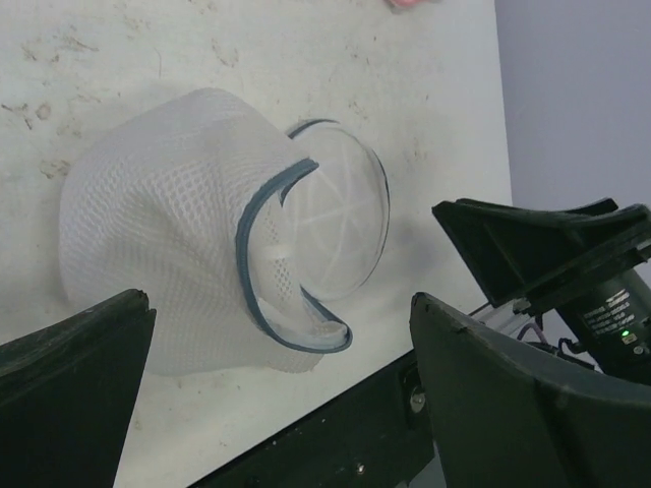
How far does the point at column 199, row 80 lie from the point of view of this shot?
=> Approximately 31.0 centimeters.
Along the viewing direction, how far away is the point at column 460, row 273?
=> Roughly 58.5 centimeters.
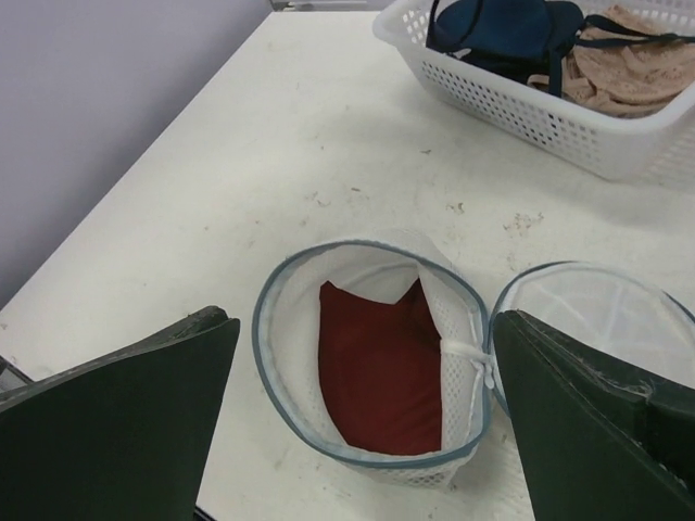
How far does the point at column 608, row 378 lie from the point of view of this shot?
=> Approximately 8.5 centimeters.
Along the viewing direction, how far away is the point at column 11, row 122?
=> Roughly 63.3 centimeters.
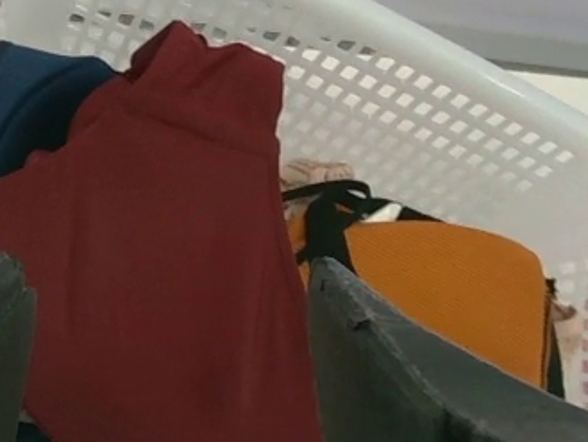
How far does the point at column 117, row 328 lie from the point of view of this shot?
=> Approximately 26.0 centimeters.
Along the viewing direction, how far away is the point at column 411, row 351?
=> Roughly 9.7 centimeters.
